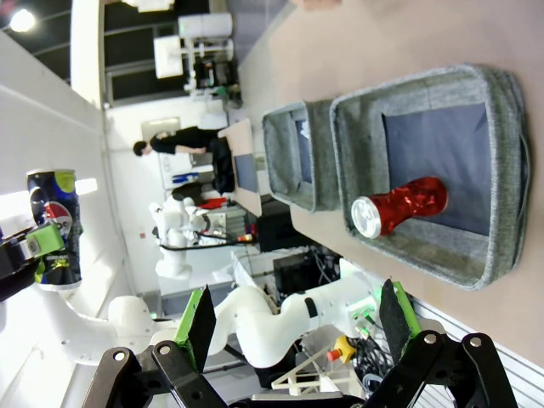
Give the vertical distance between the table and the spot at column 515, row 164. 1.5 inches
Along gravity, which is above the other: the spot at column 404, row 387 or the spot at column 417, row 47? the spot at column 404, row 387
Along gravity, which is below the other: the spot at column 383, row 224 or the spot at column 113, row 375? the spot at column 383, row 224
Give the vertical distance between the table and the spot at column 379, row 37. 0.0 inches
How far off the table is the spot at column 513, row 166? 1.6 inches
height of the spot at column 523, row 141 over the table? 1.0 inches
